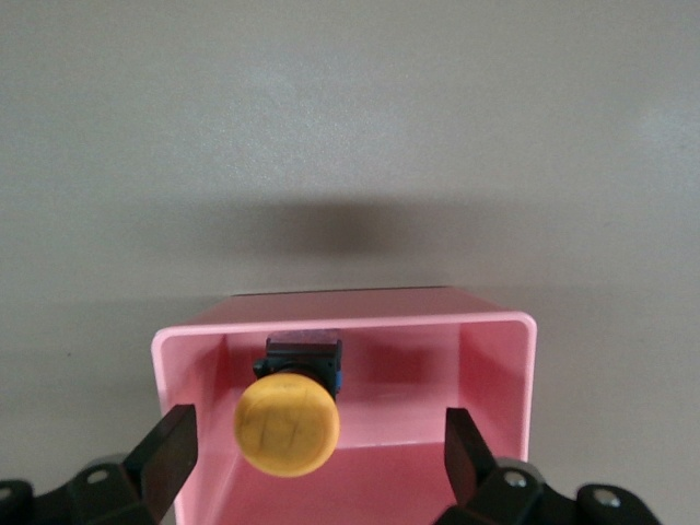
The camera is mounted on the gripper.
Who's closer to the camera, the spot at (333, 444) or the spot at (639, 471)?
The spot at (333, 444) is nearer the lens.
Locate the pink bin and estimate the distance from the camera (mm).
(502, 361), 183 millimeters
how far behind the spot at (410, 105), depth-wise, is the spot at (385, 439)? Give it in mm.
Estimated 32 millimeters.
